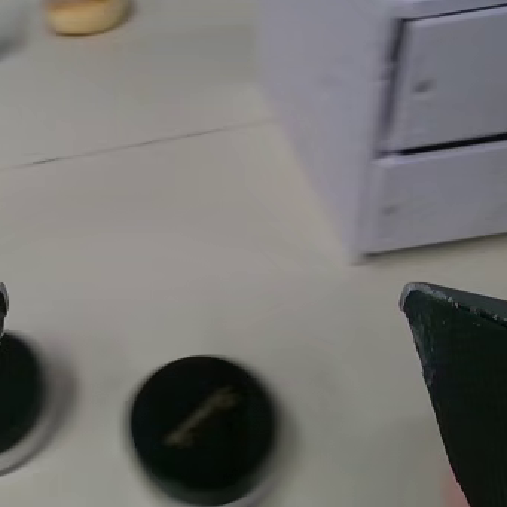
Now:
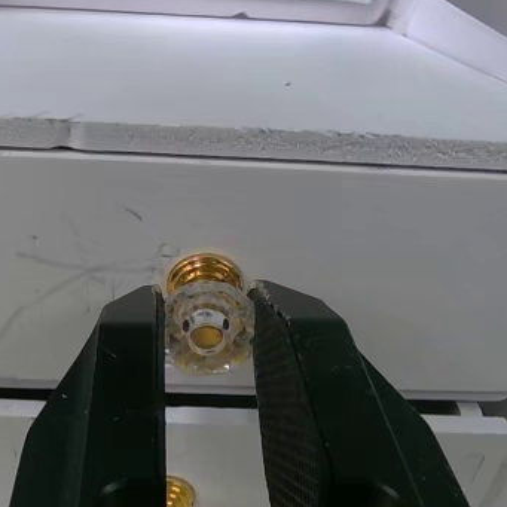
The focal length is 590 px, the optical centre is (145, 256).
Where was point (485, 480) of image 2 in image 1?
out of view
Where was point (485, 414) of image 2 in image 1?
out of view
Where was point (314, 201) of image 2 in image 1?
out of view
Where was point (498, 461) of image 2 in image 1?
out of view
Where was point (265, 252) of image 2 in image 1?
out of view
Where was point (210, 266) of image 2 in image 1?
out of view
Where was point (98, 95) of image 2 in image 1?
out of view
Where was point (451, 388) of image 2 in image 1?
out of view
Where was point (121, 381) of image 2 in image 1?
on the gripper
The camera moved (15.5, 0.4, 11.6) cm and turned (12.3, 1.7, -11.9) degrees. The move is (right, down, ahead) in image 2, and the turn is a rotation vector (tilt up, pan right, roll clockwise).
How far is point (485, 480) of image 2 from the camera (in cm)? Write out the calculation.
Match in image 1: out of view, so can't triangulate
Estimated depth ≈ 12.7 cm
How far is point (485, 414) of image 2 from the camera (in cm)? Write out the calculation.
Match in image 1: out of view, so can't triangulate
Estimated depth ≈ 12.7 cm
